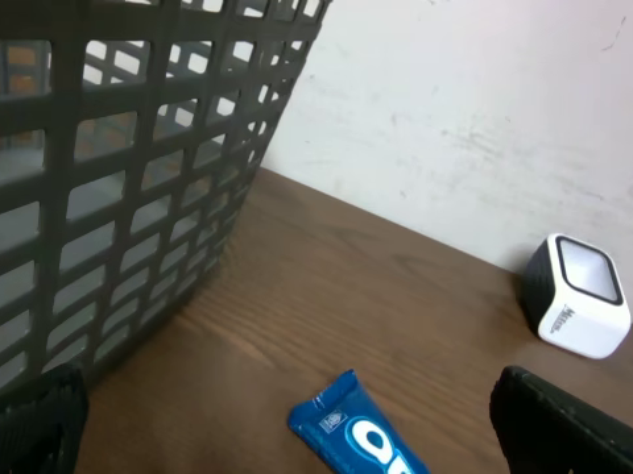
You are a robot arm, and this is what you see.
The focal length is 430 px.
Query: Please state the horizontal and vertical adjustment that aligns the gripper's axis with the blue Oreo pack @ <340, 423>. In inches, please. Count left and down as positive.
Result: (-1.4, 6.1)
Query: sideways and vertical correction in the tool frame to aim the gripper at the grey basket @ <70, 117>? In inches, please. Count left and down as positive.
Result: (2.3, -2.0)
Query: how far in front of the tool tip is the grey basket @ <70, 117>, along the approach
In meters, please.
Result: 0.048
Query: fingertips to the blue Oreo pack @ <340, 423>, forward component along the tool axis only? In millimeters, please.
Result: 122
